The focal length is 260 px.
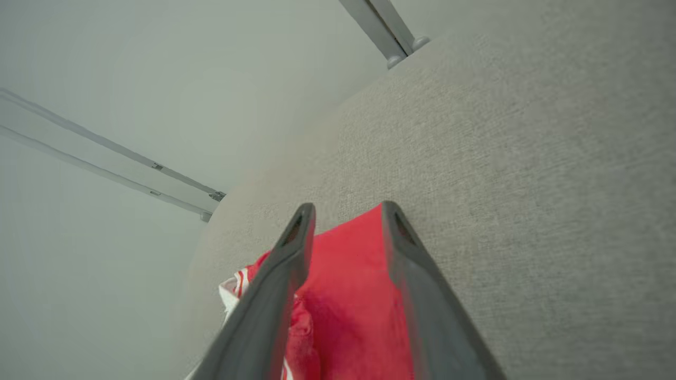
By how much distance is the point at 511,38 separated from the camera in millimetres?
217

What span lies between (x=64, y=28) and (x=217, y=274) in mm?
773

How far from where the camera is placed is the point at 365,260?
18.6 centimetres

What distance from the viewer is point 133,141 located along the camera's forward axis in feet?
3.235

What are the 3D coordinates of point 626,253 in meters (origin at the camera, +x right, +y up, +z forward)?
(0.133, -0.030, 0.113)

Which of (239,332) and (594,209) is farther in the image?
(594,209)

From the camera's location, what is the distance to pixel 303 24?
1.890 ft

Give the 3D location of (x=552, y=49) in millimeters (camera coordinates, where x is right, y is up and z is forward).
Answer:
(157, 102, 184)

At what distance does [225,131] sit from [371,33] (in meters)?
0.580

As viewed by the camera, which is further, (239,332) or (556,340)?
(556,340)

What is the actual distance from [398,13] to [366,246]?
552 mm

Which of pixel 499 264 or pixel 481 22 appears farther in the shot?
pixel 481 22

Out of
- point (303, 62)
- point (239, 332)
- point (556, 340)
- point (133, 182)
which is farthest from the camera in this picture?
point (133, 182)

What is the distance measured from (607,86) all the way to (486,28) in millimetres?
139

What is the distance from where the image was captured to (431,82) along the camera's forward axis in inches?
10.35

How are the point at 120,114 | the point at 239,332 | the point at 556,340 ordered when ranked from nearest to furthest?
1. the point at 239,332
2. the point at 556,340
3. the point at 120,114

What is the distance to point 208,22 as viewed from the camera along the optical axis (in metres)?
0.591

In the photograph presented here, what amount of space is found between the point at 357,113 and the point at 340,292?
9.29 inches

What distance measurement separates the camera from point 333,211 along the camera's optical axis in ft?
0.899

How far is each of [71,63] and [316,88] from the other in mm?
716

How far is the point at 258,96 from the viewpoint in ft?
2.487

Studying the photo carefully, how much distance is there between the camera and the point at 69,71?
73.4 centimetres

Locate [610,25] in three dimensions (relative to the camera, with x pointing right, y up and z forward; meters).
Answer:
(0.181, 0.108, 0.161)
